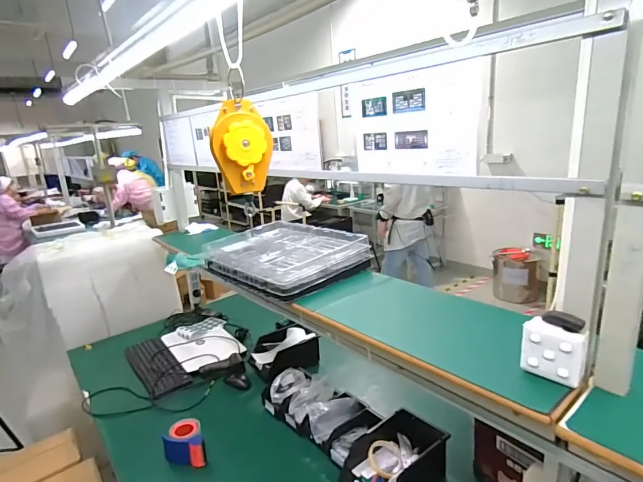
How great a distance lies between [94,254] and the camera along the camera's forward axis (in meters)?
2.07

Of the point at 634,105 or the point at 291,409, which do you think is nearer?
the point at 634,105

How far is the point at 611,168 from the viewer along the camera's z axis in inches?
23.09

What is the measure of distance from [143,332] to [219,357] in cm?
62.9

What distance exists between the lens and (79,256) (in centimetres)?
202.8

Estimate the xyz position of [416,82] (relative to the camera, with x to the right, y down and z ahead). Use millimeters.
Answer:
(189, -315, 788)

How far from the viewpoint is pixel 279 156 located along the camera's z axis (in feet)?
3.94

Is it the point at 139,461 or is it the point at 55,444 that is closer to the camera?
the point at 139,461

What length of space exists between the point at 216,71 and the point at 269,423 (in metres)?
1.78

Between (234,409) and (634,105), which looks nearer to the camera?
(634,105)

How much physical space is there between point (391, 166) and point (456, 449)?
2.666ft

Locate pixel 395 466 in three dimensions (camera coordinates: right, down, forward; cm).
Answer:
(19.1, 57.9, 102.1)

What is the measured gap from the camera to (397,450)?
106.8 cm

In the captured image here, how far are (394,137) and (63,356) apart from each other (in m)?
2.04

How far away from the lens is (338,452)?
1.10 meters

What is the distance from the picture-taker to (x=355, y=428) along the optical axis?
1187mm

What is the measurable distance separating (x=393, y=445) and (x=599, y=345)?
641 mm

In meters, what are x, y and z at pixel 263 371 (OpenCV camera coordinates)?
(-0.222, 0.501, 1.524)

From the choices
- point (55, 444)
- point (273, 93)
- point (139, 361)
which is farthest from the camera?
point (139, 361)

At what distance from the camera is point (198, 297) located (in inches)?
85.43

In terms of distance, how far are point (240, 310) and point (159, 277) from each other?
741mm

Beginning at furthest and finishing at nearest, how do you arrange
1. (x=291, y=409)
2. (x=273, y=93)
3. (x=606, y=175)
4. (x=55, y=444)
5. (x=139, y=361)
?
1. (x=139, y=361)
2. (x=55, y=444)
3. (x=291, y=409)
4. (x=273, y=93)
5. (x=606, y=175)

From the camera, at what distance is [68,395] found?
2003 mm
